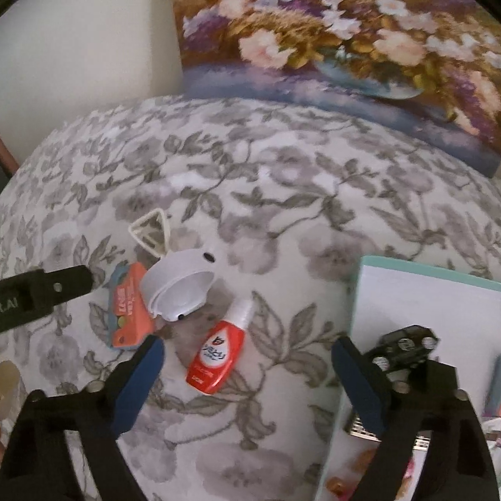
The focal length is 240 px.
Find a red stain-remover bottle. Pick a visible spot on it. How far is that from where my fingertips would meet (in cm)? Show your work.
Where the fingertips would meet: pixel (247, 336), depth ~ 12.9 cm
Red stain-remover bottle: pixel (214, 360), depth ~ 14.9 cm
Ahead = object depth - fingertip depth = 14.9 - 12.9 = 2.0 cm
Right of the fingertips ~ -2.2 cm
Down from the fingertips ~ 2.3 cm
Total distance = sqrt(ahead**2 + right**2 + down**2) = sqrt(2.0**2 + (-2.2)**2 + 2.3**2) = 3.8 cm
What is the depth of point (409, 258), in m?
0.186
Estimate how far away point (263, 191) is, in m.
0.227
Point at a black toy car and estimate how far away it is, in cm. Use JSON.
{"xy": [407, 347], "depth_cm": 12.6}
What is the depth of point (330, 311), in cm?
17.5
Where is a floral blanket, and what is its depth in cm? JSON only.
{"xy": [287, 192], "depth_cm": 22.4}
